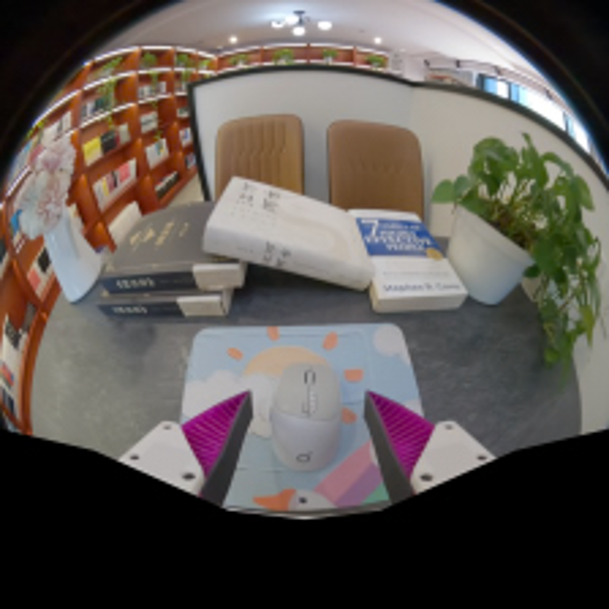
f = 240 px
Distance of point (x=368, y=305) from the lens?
11.9 in.
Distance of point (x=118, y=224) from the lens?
56.7 in.
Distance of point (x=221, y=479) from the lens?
2.9 in.
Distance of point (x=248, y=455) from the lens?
7.4 in.
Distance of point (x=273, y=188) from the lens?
13.2 in.
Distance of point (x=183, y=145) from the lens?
89.6 in.
